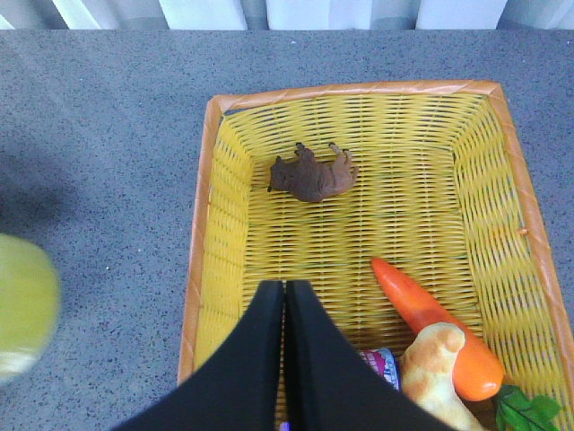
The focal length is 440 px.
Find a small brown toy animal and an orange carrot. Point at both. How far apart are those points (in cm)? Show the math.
Small brown toy animal: at (312, 175), depth: about 43.5 cm
Orange carrot: at (474, 368), depth: about 34.0 cm
Difference across the image: about 19.4 cm
Depth difference = 43.5 - 34.0 = 9.5 cm
Total distance = sqrt(difference across the image^2 + depth difference^2) = sqrt(19.4^2 + 9.5^2) = 21.6 cm
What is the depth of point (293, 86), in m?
0.52
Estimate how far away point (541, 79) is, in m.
0.51
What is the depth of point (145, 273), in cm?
43.8
